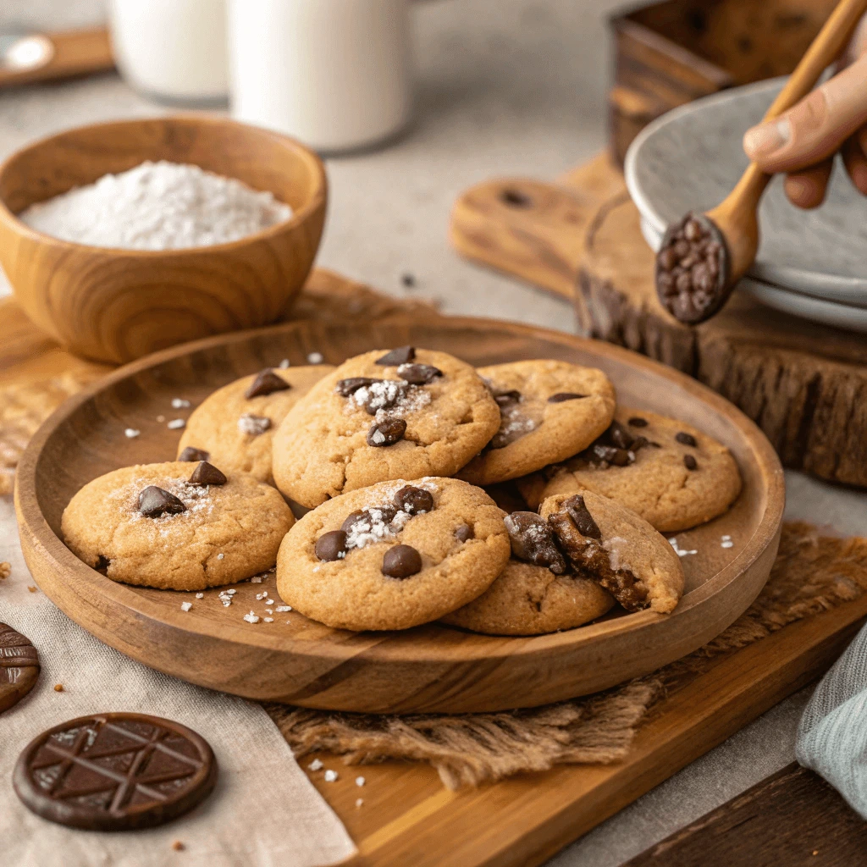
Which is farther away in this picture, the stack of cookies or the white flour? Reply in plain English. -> Of the two, the stack of cookies and the white flour, the farther is the white flour.
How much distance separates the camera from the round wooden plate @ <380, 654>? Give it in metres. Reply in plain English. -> The round wooden plate @ <380, 654> appears at a camera distance of 0.516 m.
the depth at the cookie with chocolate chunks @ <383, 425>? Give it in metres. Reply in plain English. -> The camera depth at the cookie with chocolate chunks @ <383, 425> is 0.572 m.
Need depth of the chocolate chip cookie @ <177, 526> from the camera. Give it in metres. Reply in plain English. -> The z-distance from the camera to the chocolate chip cookie @ <177, 526> is 0.561 m.
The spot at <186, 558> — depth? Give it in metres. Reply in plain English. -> The distance between the lens and the spot at <186, 558> is 0.554 m.
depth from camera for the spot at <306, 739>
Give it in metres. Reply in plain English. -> The distance between the lens and the spot at <306, 739> is 0.529 m.
